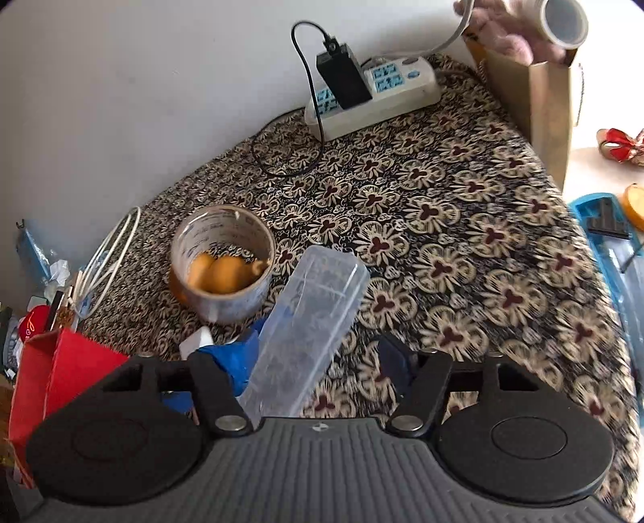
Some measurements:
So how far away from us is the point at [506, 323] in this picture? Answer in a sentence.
In camera coordinates, the point at [506, 323] has a depth of 6.2 inches.
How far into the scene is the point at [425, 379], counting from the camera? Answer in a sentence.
Looking through the camera, the point at [425, 379] is about 2.8 inches away.
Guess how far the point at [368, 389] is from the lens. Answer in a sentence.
Measured from the camera, the point at [368, 389] is 7.1 inches away.
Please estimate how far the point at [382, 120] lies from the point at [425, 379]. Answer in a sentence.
The straight-line distance between the point at [382, 120] and the point at [425, 379] is 12.0 inches.
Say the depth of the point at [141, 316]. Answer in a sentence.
In camera coordinates, the point at [141, 316] has a depth of 14.0 inches.
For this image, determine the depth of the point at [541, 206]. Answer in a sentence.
The estimated depth of the point at [541, 206] from the camera is 7.0 inches.
